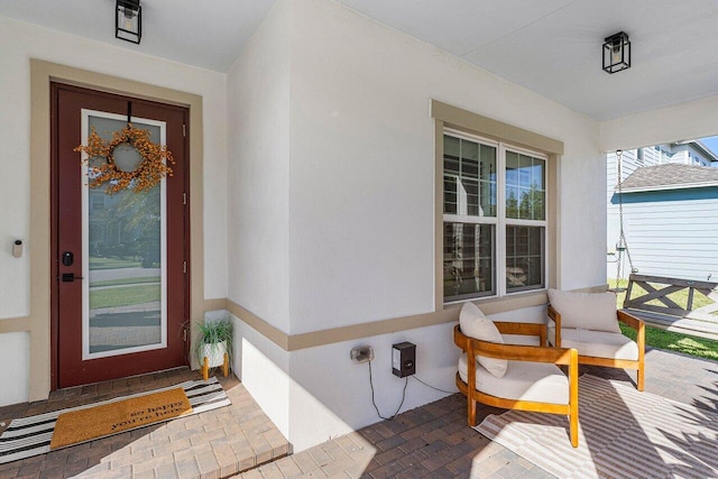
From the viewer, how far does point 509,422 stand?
9.05 feet

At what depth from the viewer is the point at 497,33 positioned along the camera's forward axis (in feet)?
9.61

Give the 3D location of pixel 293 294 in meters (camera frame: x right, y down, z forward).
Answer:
(-0.44, 0.37, 2.40)

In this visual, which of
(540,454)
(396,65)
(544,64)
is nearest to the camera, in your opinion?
(540,454)

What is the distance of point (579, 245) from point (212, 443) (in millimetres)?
4779

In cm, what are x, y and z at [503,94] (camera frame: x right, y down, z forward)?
(151, -152, 376)

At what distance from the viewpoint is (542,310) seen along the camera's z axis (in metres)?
4.25

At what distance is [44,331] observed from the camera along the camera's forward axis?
2.96 metres

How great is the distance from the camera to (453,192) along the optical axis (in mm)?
3504

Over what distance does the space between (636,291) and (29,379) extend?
9.01 m

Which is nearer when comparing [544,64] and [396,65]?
[396,65]

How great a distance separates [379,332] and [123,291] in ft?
8.08

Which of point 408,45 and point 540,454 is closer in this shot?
point 540,454

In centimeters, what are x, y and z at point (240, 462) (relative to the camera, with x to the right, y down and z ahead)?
(-72, 137, 220)

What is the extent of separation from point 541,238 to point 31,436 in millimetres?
5132

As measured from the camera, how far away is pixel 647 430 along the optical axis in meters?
2.68

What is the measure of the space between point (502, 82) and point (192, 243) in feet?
11.8

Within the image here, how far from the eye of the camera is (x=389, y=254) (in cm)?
285

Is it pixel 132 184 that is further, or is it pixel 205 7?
pixel 132 184

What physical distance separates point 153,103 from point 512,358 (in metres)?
3.87

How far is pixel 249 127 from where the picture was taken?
3.11 meters

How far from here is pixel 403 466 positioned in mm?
2254

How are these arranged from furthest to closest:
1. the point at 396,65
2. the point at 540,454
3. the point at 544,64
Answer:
1. the point at 544,64
2. the point at 396,65
3. the point at 540,454
